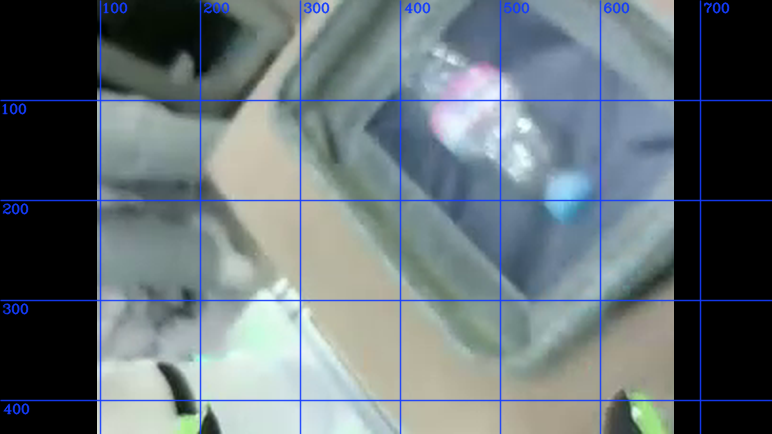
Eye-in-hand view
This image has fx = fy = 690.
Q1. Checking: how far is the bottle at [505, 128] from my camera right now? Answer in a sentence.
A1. The distance between the lens and the bottle at [505, 128] is 444 millimetres.

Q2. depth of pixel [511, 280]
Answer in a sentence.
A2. The distance from the camera to pixel [511, 280] is 468 millimetres.

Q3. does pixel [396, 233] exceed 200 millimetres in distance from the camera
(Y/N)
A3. Y.

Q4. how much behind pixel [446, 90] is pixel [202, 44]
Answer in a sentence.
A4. The depth offset of pixel [202, 44] relative to pixel [446, 90] is 1294 millimetres.

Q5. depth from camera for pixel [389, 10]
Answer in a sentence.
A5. Pixel [389, 10] appears at a camera distance of 530 millimetres.

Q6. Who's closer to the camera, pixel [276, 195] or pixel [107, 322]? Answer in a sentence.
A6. Comparing pixel [276, 195] with pixel [107, 322], the nearer to the camera is pixel [276, 195].

